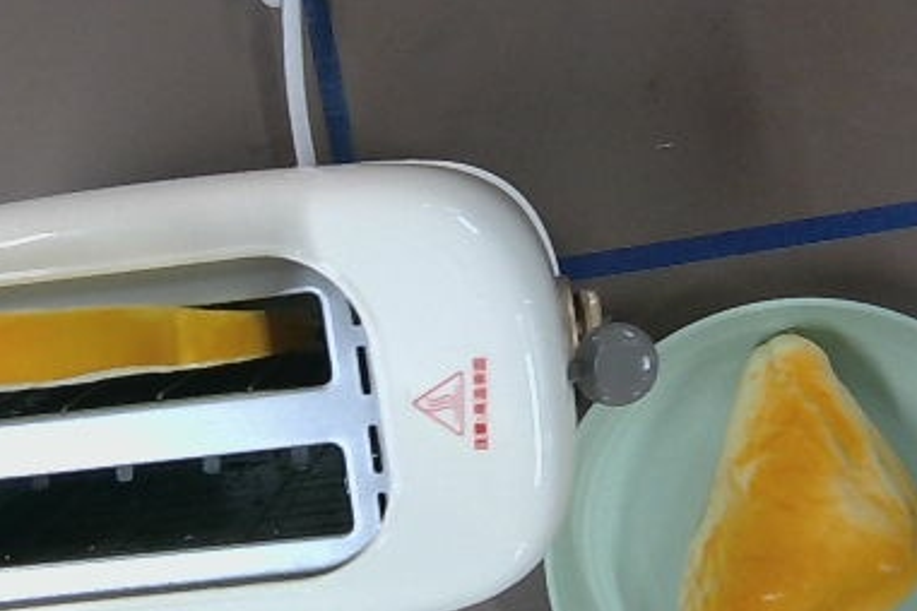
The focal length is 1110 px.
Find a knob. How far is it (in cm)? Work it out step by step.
Pixel: (617, 362)
Edge pixels: (613, 323), (613, 405)
Span in pixels = 405 - 323 = 82 px
Physical span ~ 2.4 cm
Distance from the camera = focal length * physical span / span in pixels = 1110 * 2.4 / 82 = 32.5 cm
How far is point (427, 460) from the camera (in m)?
0.298
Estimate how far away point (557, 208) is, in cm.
44.7
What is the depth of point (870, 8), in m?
0.430
